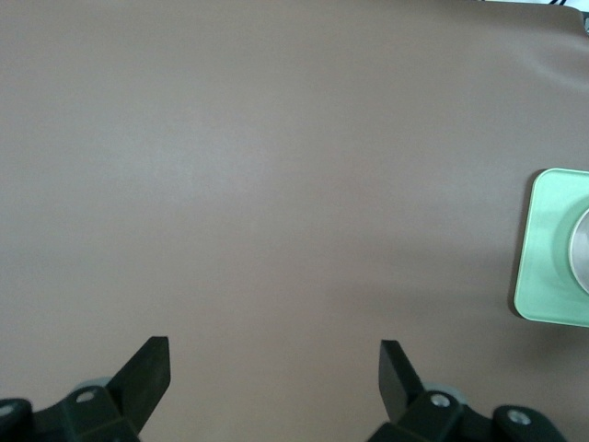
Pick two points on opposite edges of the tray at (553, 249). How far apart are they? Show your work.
Actual size ≈ 26.9 cm
Edges: (550, 168), (550, 322)
Apparent size = 322 − 168 = 154 px
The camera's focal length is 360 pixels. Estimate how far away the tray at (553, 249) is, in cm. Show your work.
Distance = focal length × actual size / apparent size = 360 × 26.9 / 154 = 62.9 cm
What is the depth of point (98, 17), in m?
0.618
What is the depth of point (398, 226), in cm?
62.4
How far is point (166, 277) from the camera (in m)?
0.639
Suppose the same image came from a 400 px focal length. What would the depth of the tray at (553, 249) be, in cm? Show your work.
Distance = focal length × actual size / apparent size = 400 × 26.9 / 154 = 69.9 cm
